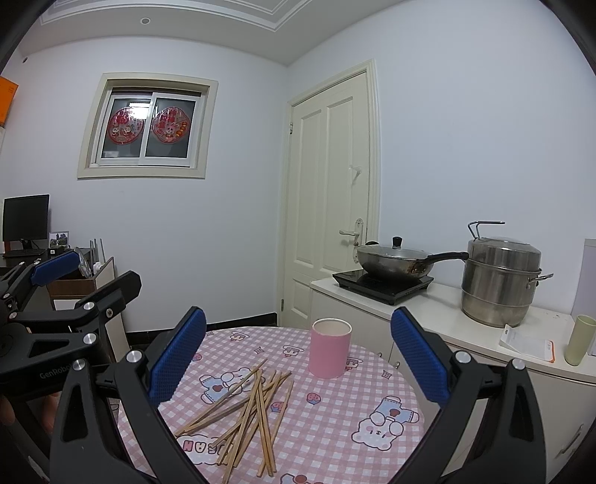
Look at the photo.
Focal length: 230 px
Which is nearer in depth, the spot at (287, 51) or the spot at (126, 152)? the spot at (126, 152)
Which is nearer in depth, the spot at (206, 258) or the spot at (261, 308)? the spot at (206, 258)
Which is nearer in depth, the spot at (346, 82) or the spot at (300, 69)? the spot at (346, 82)
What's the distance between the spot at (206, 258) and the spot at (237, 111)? 4.0 feet
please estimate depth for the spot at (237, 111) 5.4 feet
